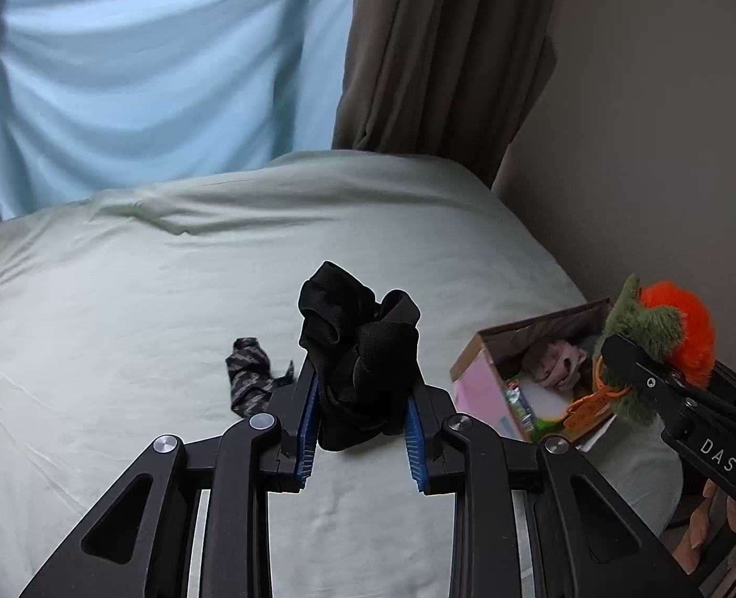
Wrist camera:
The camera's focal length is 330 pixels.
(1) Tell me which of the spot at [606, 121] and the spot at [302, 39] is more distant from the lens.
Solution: spot at [302, 39]
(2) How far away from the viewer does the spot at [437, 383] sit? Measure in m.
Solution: 0.431
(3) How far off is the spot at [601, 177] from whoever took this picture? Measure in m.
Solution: 0.615
